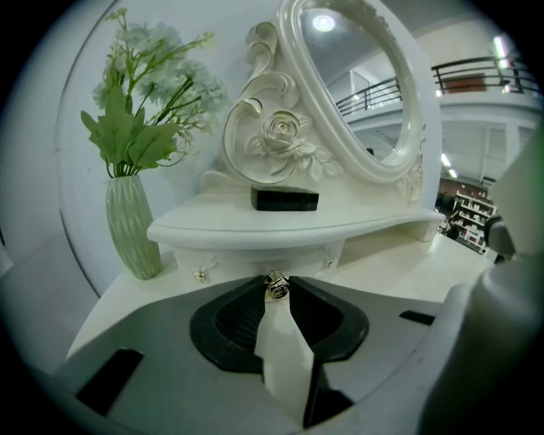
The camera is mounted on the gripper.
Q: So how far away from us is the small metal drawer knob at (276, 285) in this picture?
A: Approximately 9.9 cm.
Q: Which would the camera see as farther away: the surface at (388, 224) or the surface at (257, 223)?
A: Farther: the surface at (388, 224)
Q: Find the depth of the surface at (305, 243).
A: Estimated at 8.5 cm.
